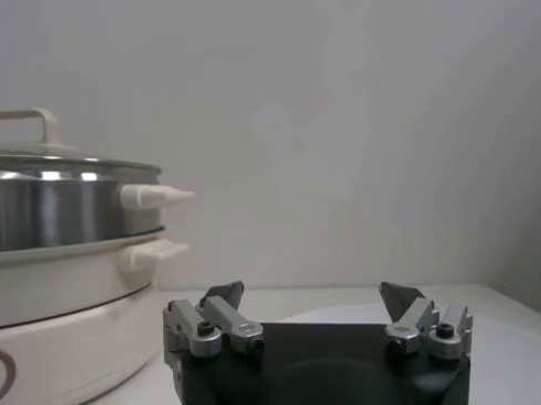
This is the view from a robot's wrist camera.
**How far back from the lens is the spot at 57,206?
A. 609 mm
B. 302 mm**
B.

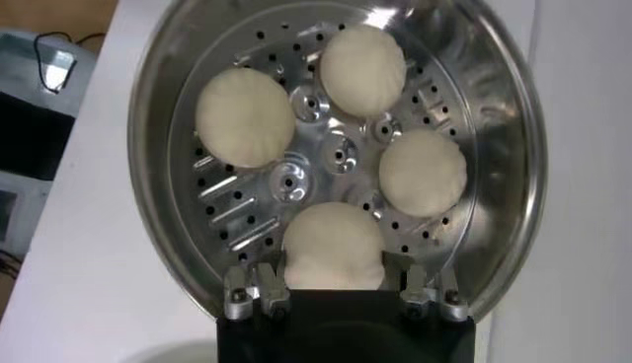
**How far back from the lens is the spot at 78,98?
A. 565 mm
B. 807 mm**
B.

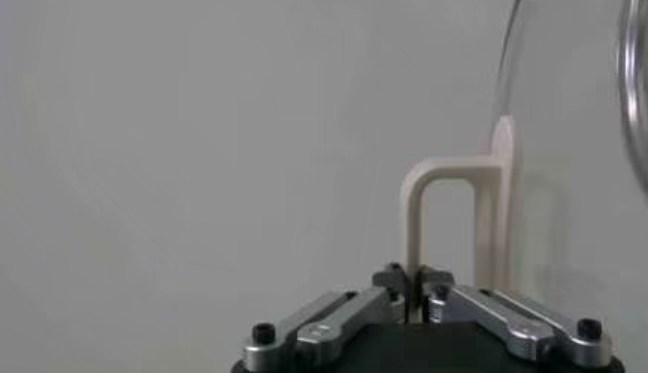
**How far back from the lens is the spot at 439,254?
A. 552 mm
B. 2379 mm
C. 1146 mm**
A.

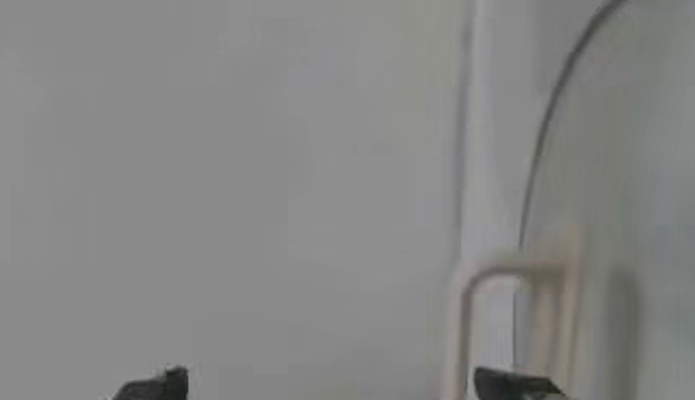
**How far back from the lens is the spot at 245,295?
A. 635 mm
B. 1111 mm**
A.

